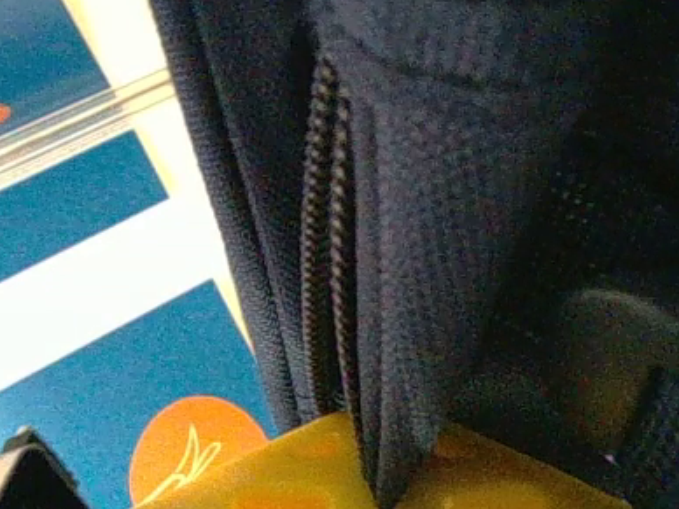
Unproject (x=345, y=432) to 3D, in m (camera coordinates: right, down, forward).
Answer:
(0.001, 0.020, 0.081)

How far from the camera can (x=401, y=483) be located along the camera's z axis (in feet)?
0.240

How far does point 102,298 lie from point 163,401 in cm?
13.7

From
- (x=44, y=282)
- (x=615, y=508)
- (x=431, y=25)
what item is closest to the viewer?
(x=431, y=25)

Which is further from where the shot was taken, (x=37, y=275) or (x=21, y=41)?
(x=37, y=275)

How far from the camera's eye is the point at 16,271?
2.613ft

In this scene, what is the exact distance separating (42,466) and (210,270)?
638 mm

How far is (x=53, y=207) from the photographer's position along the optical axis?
0.810 m

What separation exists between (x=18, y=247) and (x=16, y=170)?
8.8cm

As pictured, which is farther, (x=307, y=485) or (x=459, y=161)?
(x=307, y=485)

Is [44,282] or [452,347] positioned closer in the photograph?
[452,347]

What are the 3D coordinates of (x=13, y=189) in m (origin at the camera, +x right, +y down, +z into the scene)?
(-0.374, -0.075, 0.805)

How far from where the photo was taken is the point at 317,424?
0.084 meters

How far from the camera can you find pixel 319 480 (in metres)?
0.074

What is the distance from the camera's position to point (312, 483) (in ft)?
0.241

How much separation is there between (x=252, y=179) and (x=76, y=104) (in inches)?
30.40

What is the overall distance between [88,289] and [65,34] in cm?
29.7

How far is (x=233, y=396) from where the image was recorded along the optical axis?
31.90 inches

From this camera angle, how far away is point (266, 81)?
0.078 metres

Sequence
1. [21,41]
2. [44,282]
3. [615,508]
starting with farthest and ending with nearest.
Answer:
[44,282] > [21,41] > [615,508]

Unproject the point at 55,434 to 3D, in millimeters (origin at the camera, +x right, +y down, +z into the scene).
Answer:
(-309, 195, 782)

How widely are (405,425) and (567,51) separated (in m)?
0.038

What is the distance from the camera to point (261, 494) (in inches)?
2.85
